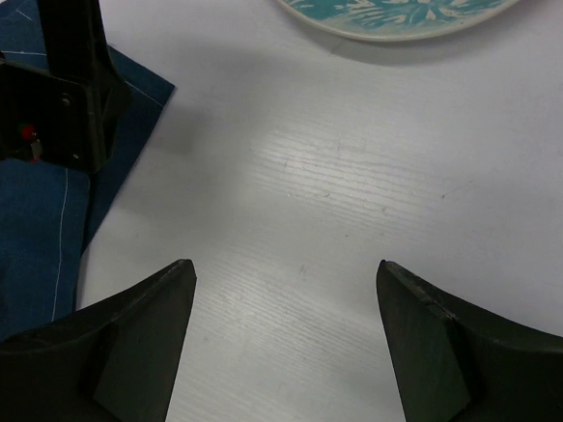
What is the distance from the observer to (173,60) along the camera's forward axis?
0.284 meters

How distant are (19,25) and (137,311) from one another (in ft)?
1.138

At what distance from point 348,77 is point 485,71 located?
0.082 meters

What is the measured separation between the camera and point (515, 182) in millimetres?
218

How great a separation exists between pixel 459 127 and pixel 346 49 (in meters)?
0.088

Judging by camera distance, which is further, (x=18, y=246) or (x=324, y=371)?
(x=18, y=246)

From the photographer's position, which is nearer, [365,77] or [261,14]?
[365,77]

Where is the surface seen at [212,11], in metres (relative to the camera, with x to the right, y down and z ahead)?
(-0.050, -0.146, 0.278)

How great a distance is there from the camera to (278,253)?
0.827 feet

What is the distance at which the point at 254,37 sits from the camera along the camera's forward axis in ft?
0.878

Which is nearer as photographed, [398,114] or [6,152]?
[6,152]

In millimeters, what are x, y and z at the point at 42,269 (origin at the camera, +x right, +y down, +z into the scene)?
(-188, 47, 298)

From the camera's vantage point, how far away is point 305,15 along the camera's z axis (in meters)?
0.230

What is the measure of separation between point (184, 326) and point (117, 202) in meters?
0.182

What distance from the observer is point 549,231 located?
0.211 metres

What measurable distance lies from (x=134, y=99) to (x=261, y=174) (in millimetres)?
117

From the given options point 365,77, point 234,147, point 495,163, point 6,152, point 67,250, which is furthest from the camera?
point 67,250

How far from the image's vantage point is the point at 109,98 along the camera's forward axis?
0.220m

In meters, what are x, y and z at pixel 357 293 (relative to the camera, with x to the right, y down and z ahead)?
(0.048, 0.051, 0.237)

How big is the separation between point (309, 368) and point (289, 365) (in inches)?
0.53

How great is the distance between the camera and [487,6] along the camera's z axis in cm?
20.3

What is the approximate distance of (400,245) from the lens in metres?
0.232

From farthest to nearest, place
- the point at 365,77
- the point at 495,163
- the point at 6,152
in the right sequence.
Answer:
the point at 365,77
the point at 495,163
the point at 6,152
